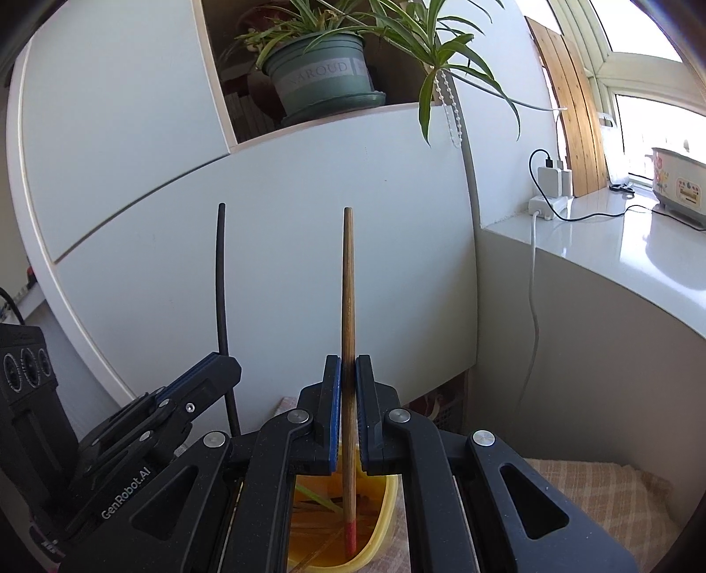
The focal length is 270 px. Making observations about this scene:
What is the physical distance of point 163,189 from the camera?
24.0 centimetres

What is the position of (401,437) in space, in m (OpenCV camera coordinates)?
(0.015, 0.043, 0.071)

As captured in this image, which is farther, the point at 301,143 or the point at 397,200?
the point at 397,200

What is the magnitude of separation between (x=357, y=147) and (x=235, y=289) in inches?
9.04

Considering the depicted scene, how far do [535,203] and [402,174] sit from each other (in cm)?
25.5

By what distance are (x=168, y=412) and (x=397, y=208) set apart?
1.097 ft

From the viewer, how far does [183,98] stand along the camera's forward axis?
20.5cm

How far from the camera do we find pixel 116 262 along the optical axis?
0.245m

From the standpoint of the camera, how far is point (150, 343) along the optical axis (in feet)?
0.984

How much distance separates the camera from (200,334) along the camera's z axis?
32.3cm

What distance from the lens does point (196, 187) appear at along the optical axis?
25.5 cm

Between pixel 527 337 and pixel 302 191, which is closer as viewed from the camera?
pixel 302 191

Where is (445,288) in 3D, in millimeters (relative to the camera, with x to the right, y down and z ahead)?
(158, -6, 428)

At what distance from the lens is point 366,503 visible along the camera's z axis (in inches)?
9.45

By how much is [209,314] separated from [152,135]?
0.783 ft

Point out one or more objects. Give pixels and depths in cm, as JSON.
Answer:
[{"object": "red-tipped wooden chopstick", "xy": [348, 331], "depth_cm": 12.3}]

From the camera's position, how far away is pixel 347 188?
1.031 feet

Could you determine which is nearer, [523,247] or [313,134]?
[313,134]
